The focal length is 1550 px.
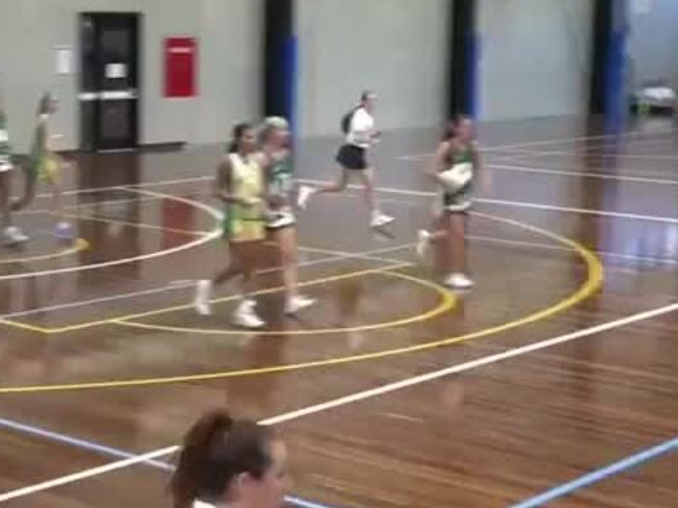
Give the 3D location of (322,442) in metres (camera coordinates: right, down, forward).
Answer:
(-0.11, 1.17, 9.60)

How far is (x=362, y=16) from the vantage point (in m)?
31.9

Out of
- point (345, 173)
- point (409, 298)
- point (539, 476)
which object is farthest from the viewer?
point (345, 173)

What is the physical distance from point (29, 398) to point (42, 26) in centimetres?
1657

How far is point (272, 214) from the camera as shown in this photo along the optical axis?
42.7 feet

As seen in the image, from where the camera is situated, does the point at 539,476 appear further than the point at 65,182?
No

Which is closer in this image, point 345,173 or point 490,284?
point 490,284

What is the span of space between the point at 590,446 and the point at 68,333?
472 centimetres

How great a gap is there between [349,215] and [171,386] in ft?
31.0

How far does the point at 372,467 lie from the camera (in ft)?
29.9

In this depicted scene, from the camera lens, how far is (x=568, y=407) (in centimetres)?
1055

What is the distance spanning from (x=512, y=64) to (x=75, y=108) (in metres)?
12.5

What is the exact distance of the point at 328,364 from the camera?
11657mm

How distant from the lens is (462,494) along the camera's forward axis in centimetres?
859

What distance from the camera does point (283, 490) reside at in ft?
11.6

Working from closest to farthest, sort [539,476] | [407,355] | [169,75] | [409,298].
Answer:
[539,476] < [407,355] < [409,298] < [169,75]

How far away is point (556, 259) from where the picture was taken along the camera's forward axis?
54.9 ft

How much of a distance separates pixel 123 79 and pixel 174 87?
3.77 ft

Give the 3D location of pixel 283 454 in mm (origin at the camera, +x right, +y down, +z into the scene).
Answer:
(-129, 463, 3564)

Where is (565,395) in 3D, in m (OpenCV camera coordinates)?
(1.59, 1.00, 10.86)

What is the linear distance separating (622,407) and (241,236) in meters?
3.67

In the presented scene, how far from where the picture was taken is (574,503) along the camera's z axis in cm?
848

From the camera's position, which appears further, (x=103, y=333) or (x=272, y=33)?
(x=272, y=33)
